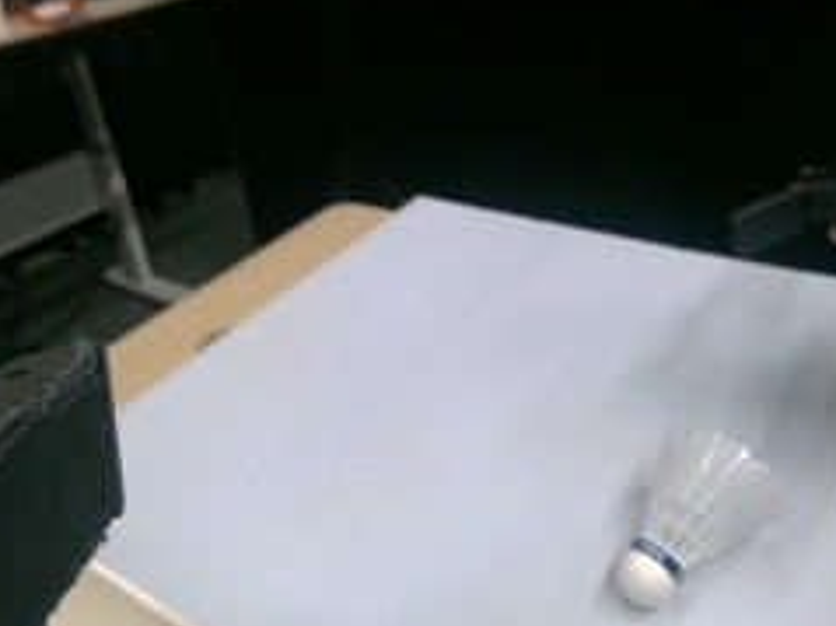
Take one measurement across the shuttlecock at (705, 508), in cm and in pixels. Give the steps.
True size ≈ 8.0 cm
Edge pixels: (657, 606), (736, 446)
Size in pixels = √((736 − 657)² + (606 − 446)²) = 178 px
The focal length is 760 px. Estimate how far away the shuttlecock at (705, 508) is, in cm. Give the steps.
Distance = focal length × true size ÷ size in pixels = 760 × 8.0 ÷ 178 = 34.2 cm
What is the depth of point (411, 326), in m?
0.550
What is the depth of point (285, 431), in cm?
46.1
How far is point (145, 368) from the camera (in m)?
0.571
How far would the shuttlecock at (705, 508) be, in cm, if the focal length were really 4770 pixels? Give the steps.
Distance = focal length × true size ÷ size in pixels = 4770 × 8.0 ÷ 178 = 214.4 cm
